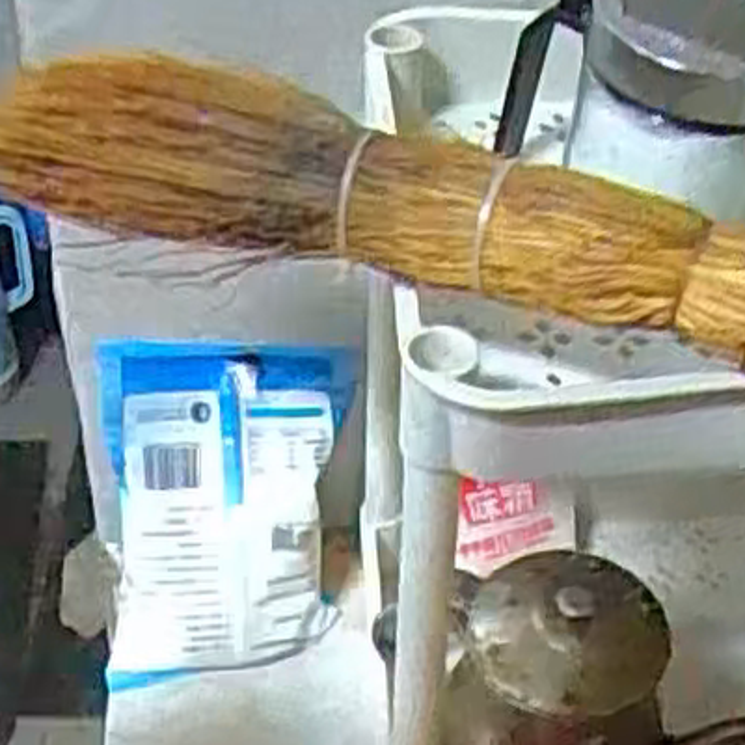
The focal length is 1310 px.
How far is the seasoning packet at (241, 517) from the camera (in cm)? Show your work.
Opposite edges: (224, 341), (224, 671)
True size: about 15.7 cm
Size in pixels = 671 - 341 = 330 px
Depth = focal length * true size / size in pixels = 1310 * 15.7 / 330 = 62.3 cm
